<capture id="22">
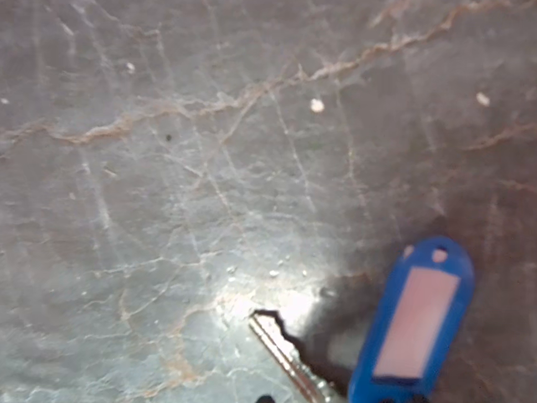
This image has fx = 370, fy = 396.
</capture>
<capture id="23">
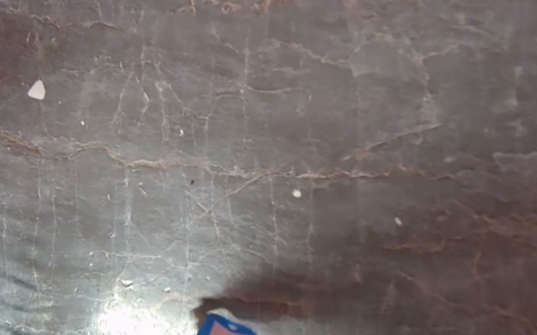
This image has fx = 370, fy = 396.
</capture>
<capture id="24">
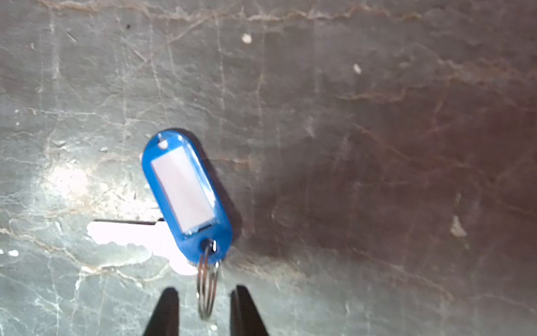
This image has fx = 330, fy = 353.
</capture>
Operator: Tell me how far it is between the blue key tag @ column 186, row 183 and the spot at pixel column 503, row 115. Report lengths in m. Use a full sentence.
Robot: The straight-line distance between the blue key tag @ column 186, row 183 and the spot at pixel column 503, row 115 is 0.107 m.
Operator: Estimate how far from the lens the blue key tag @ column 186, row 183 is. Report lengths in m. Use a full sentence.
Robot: Looking through the camera, the blue key tag @ column 186, row 183 is about 0.122 m away.
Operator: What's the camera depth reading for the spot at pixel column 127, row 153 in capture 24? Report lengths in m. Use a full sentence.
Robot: Seen from the camera, the spot at pixel column 127, row 153 in capture 24 lies at a depth of 0.120 m.
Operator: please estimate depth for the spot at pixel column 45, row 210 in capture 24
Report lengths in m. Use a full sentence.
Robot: The scene depth at the spot at pixel column 45, row 210 in capture 24 is 0.124 m.
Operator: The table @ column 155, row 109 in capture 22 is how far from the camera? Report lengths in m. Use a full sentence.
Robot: Seen from the camera, the table @ column 155, row 109 in capture 22 lies at a depth of 0.110 m.
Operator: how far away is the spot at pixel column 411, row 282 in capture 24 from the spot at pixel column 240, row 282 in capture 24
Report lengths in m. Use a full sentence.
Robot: The actual distance between the spot at pixel column 240, row 282 in capture 24 and the spot at pixel column 411, row 282 in capture 24 is close to 0.061 m.
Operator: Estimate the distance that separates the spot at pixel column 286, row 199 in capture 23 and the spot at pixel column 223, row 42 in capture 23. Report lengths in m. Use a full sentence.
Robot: The distance separating the spot at pixel column 286, row 199 in capture 23 and the spot at pixel column 223, row 42 in capture 23 is roughly 0.066 m.
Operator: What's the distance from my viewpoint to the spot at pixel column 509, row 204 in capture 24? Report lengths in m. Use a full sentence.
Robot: Along the camera's viewing axis, the spot at pixel column 509, row 204 in capture 24 is 0.133 m out.
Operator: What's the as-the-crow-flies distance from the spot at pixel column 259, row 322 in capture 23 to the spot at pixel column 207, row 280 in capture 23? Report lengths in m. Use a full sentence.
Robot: The estimated distance from the spot at pixel column 207, row 280 in capture 23 to the spot at pixel column 259, row 322 in capture 23 is 0.026 m.
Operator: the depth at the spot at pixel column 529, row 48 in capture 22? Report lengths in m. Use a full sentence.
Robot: The spot at pixel column 529, row 48 in capture 22 lies at roughly 0.071 m from the camera.
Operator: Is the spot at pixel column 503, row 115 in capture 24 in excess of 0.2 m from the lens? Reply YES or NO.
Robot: NO
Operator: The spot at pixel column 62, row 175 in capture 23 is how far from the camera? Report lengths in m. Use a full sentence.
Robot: In camera coordinates, the spot at pixel column 62, row 175 in capture 23 has a depth of 0.157 m.
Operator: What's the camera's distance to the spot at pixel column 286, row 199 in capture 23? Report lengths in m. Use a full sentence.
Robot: The range from the camera to the spot at pixel column 286, row 199 in capture 23 is 0.152 m.
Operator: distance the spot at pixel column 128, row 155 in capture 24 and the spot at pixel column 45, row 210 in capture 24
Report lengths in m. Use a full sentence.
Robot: Measured in 3D, the distance from the spot at pixel column 128, row 155 in capture 24 to the spot at pixel column 45, row 210 in capture 24 is 0.042 m.
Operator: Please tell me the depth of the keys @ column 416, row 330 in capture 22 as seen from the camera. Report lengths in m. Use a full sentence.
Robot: Relative to the camera, the keys @ column 416, row 330 in capture 22 sits at a depth of 0.086 m.
